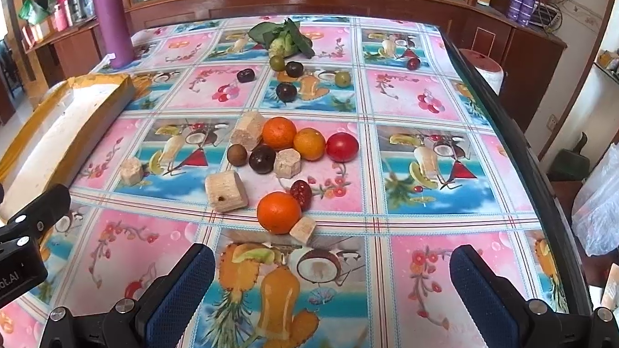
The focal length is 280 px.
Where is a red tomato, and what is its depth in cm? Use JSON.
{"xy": [341, 146], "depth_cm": 27.3}
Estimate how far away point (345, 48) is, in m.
0.489
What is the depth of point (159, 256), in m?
0.198
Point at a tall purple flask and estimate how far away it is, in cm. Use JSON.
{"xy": [116, 31], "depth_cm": 40.4}
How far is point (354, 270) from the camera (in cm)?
20.6
